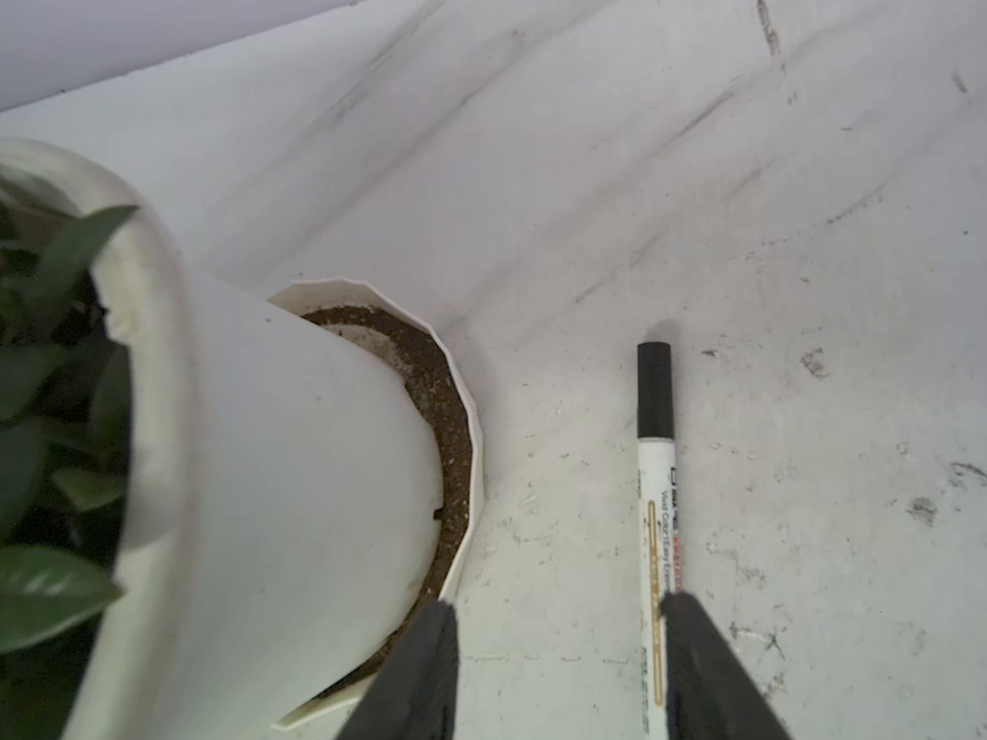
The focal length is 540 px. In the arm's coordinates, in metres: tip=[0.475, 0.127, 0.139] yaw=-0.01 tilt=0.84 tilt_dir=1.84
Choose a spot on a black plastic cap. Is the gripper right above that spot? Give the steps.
Black plastic cap: pixel (654, 392)
Going straight down, the gripper lands at: (637, 567)
Error right in the image ≈ 0.010 m
Error up in the image ≈ 0.057 m
Image right, in the arm's axes = (cos(yaw), sin(yaw)) = (cos(-0.01), sin(-0.01)) = (1.000, -0.010)
Image up, in the arm's axes = (-sin(yaw), cos(yaw)) = (0.010, 1.000)
Move = error right × image right + error up × image up = 0.010 × (1.000, -0.010) + 0.057 × (0.010, 1.000) = (0.011, 0.057) m
New position = tip + move = (0.475, 0.127) + (0.011, 0.057) = (0.486, 0.184) m
Length of the move = √(0.011² + 0.057²) = 0.058 m
Lined up (within 0.02 m)? 0.058 ≥ 0.02, so no
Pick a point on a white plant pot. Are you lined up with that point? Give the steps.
White plant pot: pixel (291, 474)
Going straight down, the gripper lands at: (637, 567)
Error right in the image ≈ -0.068 m
Error up in the image ≈ 0.026 m
Image right, in the arm's axes = (cos(yaw), sin(yaw)) = (cos(-0.01), sin(-0.01)) = (1.000, -0.010)
Image up, in the arm's axes = (-sin(yaw), cos(yaw)) = (0.010, 1.000)
Move = error right × image right + error up × image up = -0.068 × (1.000, -0.010) + 0.026 × (0.010, 1.000) = (-0.068, 0.027) m
New position = tip + move = (0.475, 0.127) + (-0.068, 0.027) = (0.407, 0.154) m
Length of the move = √((-0.068)² + 0.027²) = 0.073 m
Lined up (within 0.02 m)? 0.073 ≥ 0.02, so no
